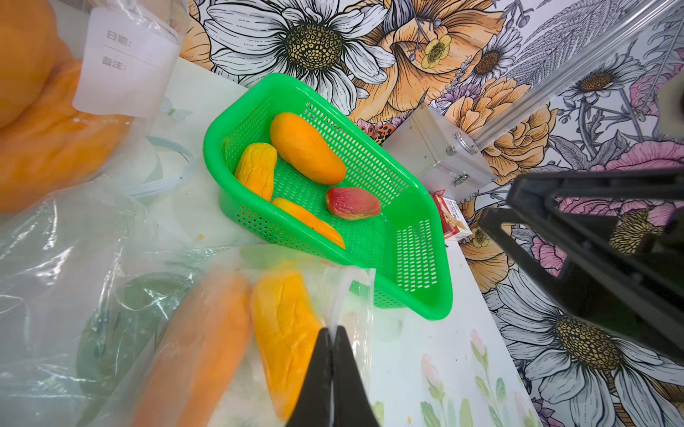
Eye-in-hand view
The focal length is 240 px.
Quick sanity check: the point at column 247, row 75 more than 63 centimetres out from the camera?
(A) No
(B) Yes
A
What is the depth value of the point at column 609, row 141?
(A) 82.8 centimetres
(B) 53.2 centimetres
B
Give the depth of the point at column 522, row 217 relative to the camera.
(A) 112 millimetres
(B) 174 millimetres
A
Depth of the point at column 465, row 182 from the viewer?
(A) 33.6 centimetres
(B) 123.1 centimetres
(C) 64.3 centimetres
C
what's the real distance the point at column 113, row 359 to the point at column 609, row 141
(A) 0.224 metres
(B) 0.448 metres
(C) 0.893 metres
C
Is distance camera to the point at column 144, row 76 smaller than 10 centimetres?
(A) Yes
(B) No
B
